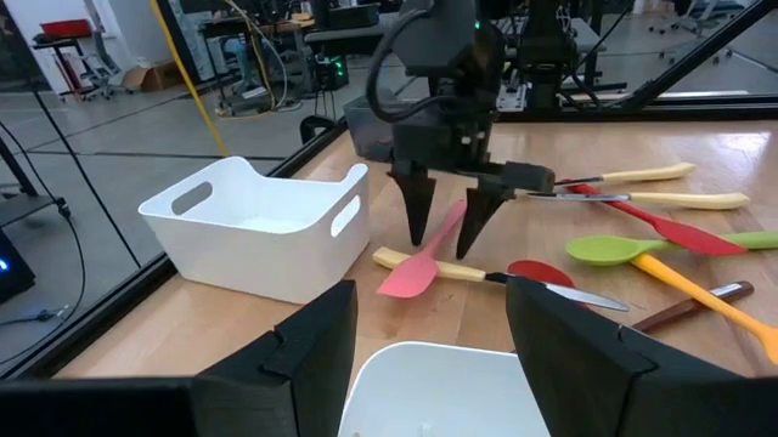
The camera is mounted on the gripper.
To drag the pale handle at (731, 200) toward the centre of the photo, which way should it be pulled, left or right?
Left.
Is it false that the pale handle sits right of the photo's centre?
No.
